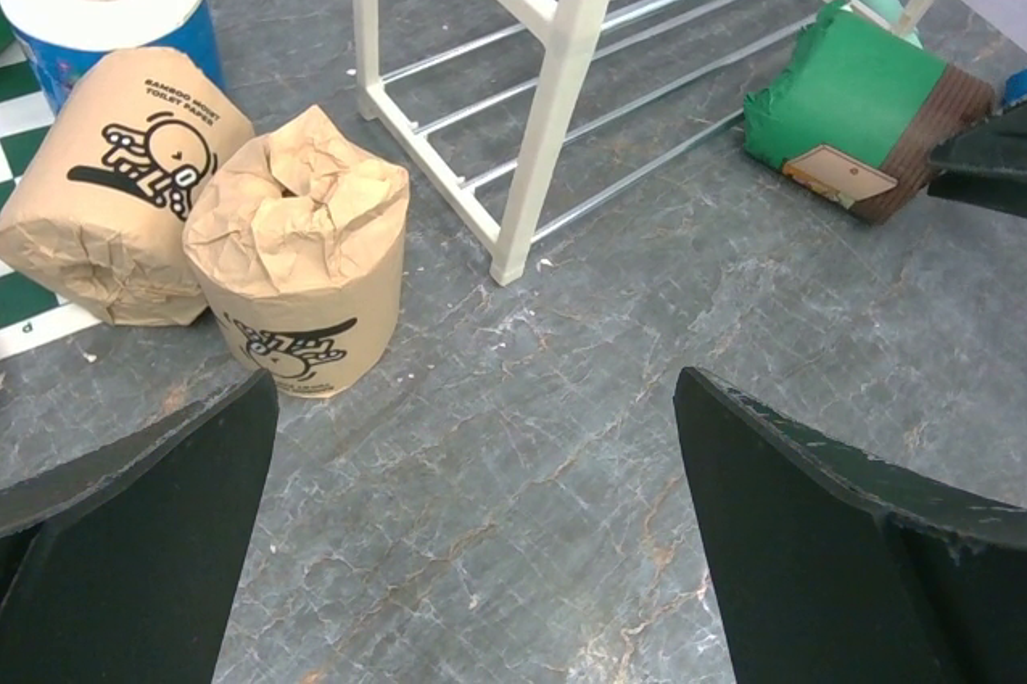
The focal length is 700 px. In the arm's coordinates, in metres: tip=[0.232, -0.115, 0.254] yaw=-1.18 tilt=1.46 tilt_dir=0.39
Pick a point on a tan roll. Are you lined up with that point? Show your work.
Tan roll: at (148, 129)
Where the gripper would land if lowered straight down: (432, 602)
Offset right in the picture ≈ -0.158 m
Offset up in the picture ≈ 0.204 m
Picture right, in the arm's axes = (cos(yaw), sin(yaw)) = (cos(-1.18), sin(-1.18)) = (0.381, -0.925)
Picture up, in the arm's axes = (-sin(yaw), cos(yaw)) = (0.925, 0.381)
Move = offset right × picture right + offset up × picture up = -0.158 × (0.381, -0.925) + 0.204 × (0.925, 0.381) = (0.129, 0.224) m
New position = tip + move = (0.232, -0.115) + (0.129, 0.224) = (0.361, 0.109) m
Length of the move = √(0.129² + 0.224²) = 0.258 m
Lined up (within 0.02 m)? 0.258 ≥ 0.02, so no
